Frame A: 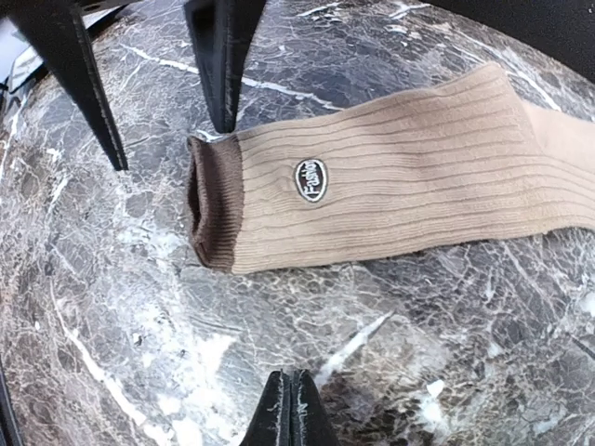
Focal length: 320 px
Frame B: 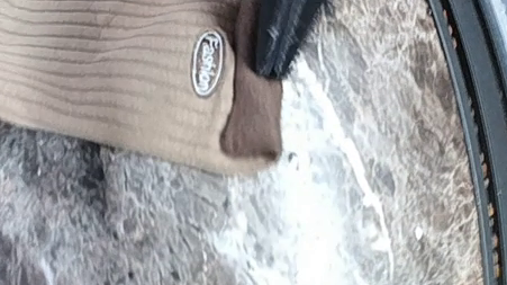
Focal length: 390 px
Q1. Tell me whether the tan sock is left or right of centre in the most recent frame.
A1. left

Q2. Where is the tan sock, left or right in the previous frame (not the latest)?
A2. right

